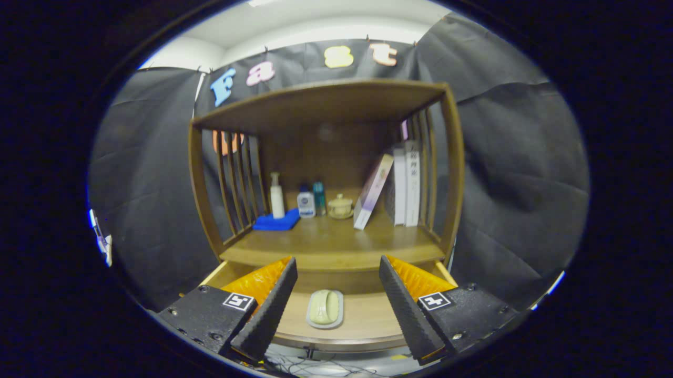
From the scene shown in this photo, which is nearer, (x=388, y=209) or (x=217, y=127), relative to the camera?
(x=217, y=127)

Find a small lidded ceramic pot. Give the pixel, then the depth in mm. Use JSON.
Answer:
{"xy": [340, 207], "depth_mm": 545}

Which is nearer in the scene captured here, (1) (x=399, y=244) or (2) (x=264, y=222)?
(1) (x=399, y=244)

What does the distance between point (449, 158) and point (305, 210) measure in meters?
0.49

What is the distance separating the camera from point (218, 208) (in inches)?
39.55

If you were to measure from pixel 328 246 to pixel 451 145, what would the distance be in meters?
0.36

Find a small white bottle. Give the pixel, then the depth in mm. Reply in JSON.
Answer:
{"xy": [306, 203], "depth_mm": 584}

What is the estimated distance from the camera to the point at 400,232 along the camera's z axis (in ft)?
1.37

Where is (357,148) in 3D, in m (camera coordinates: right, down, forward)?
(0.056, -0.172, 0.579)

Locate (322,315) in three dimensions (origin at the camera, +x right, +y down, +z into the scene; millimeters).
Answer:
(-37, 271, 231)

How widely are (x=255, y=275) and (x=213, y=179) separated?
47.95 inches

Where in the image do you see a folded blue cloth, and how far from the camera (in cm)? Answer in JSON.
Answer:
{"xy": [276, 222], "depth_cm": 50.3}

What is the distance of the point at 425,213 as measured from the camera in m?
0.41

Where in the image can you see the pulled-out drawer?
(363,321)

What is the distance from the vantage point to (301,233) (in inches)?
18.26

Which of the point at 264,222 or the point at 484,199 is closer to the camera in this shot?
the point at 264,222

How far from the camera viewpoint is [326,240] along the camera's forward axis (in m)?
0.42

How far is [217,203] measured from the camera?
1.00 metres

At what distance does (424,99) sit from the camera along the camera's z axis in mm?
281

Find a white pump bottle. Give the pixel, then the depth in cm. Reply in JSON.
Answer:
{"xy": [276, 197], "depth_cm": 57.8}

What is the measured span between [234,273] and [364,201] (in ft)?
1.39

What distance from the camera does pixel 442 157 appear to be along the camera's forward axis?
81.1cm

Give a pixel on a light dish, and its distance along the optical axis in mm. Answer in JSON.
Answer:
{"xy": [325, 309], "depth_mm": 247}
